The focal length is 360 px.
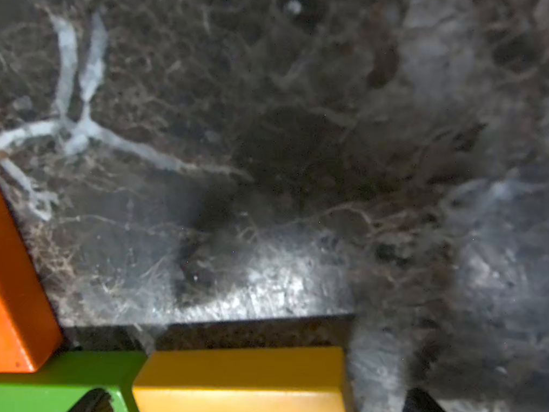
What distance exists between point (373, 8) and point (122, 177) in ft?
0.232

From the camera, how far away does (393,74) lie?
0.244 ft

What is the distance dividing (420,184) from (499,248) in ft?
0.073

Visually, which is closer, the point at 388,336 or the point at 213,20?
the point at 213,20

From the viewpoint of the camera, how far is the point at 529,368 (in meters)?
0.093

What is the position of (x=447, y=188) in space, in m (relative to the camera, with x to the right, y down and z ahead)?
(0.037, -0.004, 0.081)

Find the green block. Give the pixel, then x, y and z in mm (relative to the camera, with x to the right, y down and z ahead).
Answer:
(31,398), at (-79, 58, 114)

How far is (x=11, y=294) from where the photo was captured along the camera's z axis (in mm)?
105

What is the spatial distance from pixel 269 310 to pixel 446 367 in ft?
0.155

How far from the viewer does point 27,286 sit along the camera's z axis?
111 millimetres

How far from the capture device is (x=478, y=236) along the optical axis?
8.4cm

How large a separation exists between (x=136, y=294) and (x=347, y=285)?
63mm

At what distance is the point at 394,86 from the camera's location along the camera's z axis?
0.248 ft

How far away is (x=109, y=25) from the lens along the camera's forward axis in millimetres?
81

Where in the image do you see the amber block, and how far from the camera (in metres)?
(245,409), 0.097 metres

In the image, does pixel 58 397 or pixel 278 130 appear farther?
pixel 58 397

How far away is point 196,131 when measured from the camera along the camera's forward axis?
87 mm

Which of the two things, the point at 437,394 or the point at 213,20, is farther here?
the point at 437,394

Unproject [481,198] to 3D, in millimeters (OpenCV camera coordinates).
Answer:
(44, -2, 81)
